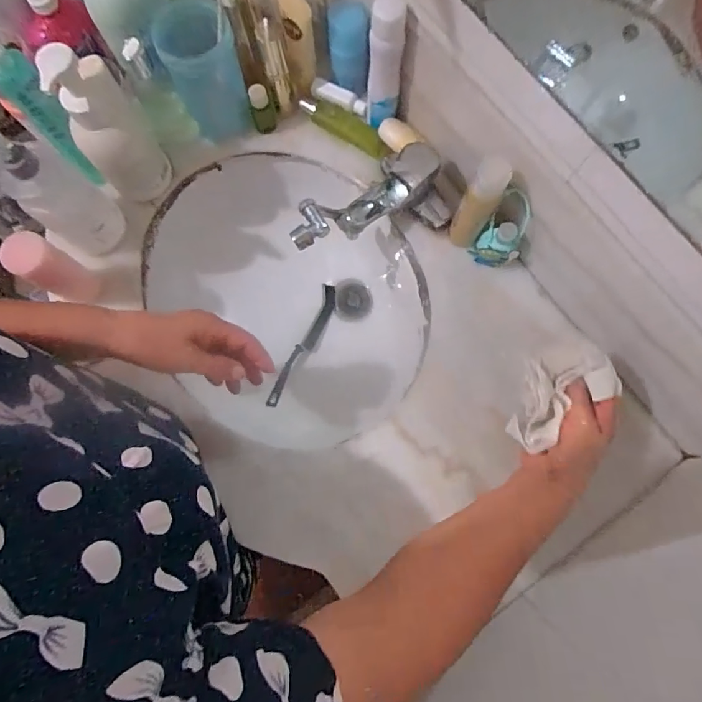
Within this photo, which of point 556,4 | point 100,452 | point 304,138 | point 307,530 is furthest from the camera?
point 556,4

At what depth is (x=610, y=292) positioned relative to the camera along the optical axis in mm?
495

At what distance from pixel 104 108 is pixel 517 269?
0.511 m

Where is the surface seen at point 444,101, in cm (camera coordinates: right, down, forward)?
(11.0, -29.3, 54.1)

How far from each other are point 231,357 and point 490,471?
1.022ft

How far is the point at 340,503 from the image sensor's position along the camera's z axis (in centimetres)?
54.7

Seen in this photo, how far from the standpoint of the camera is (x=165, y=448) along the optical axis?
32.5cm

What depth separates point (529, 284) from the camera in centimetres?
57.2

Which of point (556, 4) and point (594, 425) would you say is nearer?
point (594, 425)

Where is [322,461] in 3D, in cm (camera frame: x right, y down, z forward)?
(-3.4, 13.4, 56.1)

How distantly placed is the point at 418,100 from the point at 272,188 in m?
0.253

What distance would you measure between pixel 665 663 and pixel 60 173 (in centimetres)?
74.6

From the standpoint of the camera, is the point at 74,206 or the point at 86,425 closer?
the point at 86,425

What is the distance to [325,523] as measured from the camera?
54.2 cm

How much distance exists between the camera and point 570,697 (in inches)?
13.93

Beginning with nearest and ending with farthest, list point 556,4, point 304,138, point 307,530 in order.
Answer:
point 307,530 → point 304,138 → point 556,4

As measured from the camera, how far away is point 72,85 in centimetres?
48.5

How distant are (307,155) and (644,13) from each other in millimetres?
546

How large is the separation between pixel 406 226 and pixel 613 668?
0.497 m

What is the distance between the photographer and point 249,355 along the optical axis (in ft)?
1.508

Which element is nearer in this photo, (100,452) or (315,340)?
(100,452)

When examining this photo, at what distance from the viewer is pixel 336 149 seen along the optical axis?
63.1 cm

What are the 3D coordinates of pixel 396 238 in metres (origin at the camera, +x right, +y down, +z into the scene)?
(0.061, -0.151, 0.620)
